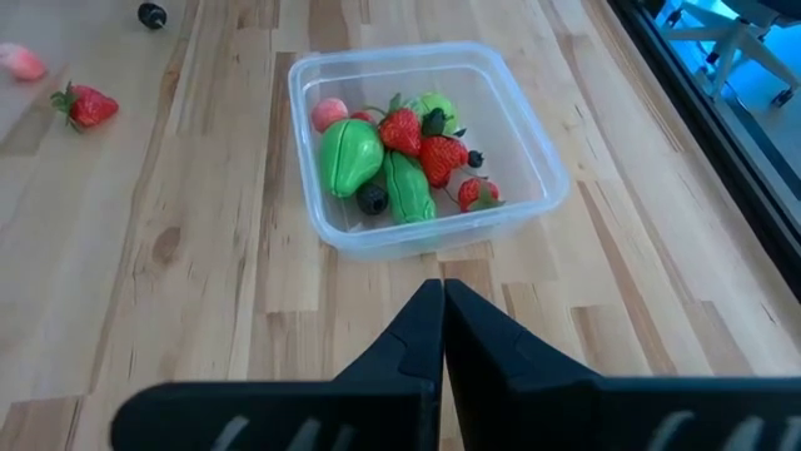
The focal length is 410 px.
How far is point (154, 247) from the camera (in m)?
0.294
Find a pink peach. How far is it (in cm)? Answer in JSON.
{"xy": [329, 112], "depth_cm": 32.2}
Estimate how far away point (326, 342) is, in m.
0.270
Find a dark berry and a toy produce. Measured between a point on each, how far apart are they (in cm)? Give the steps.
Dark berry: pixel (371, 194), depth ≈ 31.6 cm
Toy produce: pixel (352, 148), depth ≈ 30.2 cm
Offset in the image plane ≈ 3.6 cm
Depth offset = 31.6 - 30.2 = 1.4 cm
Distance = √(offset in the image plane² + depth offset²) = √(3.6² + 1.4²) = 3.9 cm
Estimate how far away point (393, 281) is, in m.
0.297
